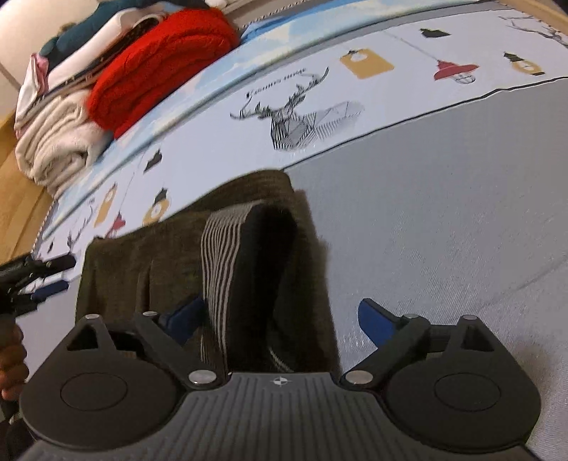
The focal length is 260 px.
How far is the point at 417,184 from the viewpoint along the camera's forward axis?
0.199 m

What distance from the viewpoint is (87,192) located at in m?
0.673

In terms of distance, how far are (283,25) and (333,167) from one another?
0.706 meters

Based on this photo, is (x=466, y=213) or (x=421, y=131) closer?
(x=466, y=213)

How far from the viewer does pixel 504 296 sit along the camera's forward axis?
0.126m

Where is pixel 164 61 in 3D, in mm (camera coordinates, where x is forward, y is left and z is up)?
(619, 362, 544)

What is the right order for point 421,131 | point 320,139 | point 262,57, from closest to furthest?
point 421,131 → point 320,139 → point 262,57

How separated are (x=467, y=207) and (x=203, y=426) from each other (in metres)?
0.212

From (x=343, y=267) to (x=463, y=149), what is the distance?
0.158m

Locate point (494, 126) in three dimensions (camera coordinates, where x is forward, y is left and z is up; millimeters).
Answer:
(184, -214, 114)

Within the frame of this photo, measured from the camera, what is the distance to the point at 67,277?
0.458m

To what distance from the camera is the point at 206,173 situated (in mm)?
358

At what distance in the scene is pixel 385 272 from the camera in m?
0.178

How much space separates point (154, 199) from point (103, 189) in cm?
34.1

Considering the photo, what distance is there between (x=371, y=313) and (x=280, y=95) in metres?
0.382

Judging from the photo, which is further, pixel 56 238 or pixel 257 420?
pixel 56 238

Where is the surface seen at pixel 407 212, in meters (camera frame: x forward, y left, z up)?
(0.192, -0.099, 0.021)

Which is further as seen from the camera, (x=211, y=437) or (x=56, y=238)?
(x=56, y=238)

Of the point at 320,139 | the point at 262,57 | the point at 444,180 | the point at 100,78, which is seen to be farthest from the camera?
the point at 100,78

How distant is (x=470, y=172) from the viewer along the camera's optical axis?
17.9cm

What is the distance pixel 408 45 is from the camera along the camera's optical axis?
31.6 centimetres

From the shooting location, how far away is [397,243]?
0.604ft

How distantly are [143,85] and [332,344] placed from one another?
0.906 m
